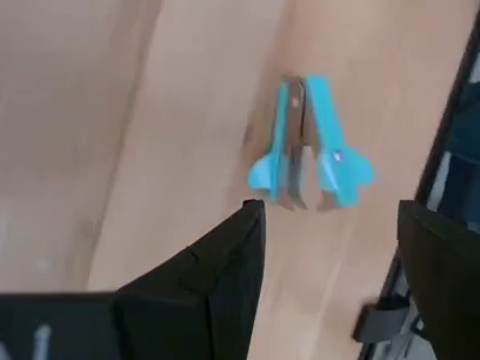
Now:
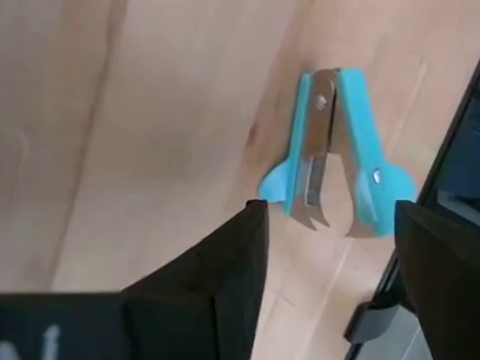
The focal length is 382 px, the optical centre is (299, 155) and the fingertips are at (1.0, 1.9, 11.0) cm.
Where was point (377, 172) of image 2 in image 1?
[337, 153]
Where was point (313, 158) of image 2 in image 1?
[291, 150]
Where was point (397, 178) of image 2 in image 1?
[356, 160]
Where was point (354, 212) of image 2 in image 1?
[320, 186]
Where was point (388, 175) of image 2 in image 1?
[348, 157]
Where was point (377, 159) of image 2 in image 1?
[336, 142]
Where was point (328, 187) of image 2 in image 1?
[304, 174]
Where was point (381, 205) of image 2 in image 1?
[343, 180]
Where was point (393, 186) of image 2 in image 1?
[354, 167]
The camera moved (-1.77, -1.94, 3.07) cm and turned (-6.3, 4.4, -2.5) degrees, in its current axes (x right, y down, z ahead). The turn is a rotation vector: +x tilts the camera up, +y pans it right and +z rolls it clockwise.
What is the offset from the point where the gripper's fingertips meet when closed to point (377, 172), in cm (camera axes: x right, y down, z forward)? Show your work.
Match in image 1: (337, 153)
Lens distortion: small
Corrected for the turn = (337, 153) rotated by (6.3, -4.4, 2.5) degrees = (309, 112)
Parallax in x = 309 − 377 = -68 px
Pixels from centre = 309 − 299 = 10 px
Depth = (focal length × move right − pixels from centre × move ahead) / parallax = (382 × (-1.77) − 10 × 3.07) / (-68) = (-676.14 − 30.7) / (-68) = -706.84 / (-68) = 10.4 cm
Right of the camera = (x − centre x) × depth / focal length = (377 − 299) × 10.4 / 382 = 2.1 cm
Down from the camera = (y − centre y) × depth / focal length = (172 − 155) × 10.4 / 382 = 0.5 cm
From the fingertips = (right, down, depth) − fingertips = (2.1, 0.5, 10.4) − (1.0, 1.9, 11.0) = (1.1, -1.4, -0.6) cm
Would the fingertips close on that exact spot? maybe
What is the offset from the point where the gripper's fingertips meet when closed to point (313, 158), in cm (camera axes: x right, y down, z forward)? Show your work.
Match in image 1: (291, 150)
Lens distortion: small
Corrected for the turn = (291, 150) rotated by (6.3, -4.4, 2.5) degrees = (263, 107)
Parallax in y = 107 − 158 = -51 px
Pixels from centre = 107 − 155 = -48 px
Depth = (focal length × move down − pixels from centre × move ahead) / parallax = (382 × (-1.94) − (-48) × 3.07) / (-51) = (-741.08 − (-147.36)) / (-51) = -593.72 / (-51) = 11.6 cm
Right of the camera = (x − centre x) × depth / focal length = (313 − 299) × 11.6 / 382 = 0.4 cm
Down from the camera = (y − centre y) × depth / focal length = (158 − 155) × 11.6 / 382 = 0.1 cm
From the fingertips = (right, down, depth) − fingertips = (0.4, 0.1, 11.6) − (1.0, 1.9, 11.0) = (-0.6, -1.8, 0.6) cm
Would the fingertips close on that exact spot? maybe
